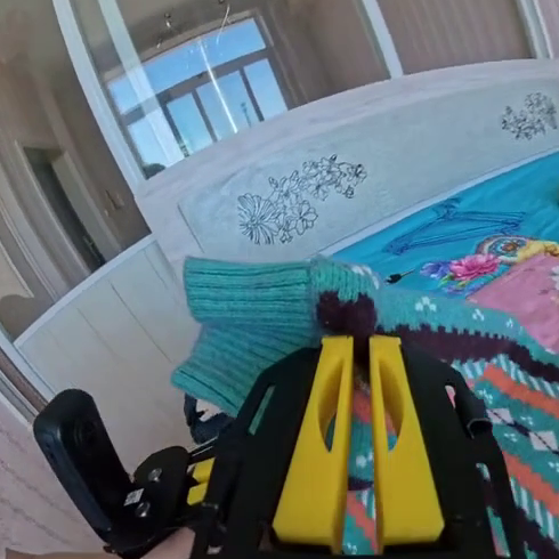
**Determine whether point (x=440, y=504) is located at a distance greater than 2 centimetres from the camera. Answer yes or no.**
Yes

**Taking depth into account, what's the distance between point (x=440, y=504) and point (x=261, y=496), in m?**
About 0.040 metres apart.

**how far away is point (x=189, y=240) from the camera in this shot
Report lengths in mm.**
Its depth is about 1034 millimetres.

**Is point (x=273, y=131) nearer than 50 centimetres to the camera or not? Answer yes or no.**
No

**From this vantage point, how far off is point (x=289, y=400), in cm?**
Its depth is about 8.6 centimetres.

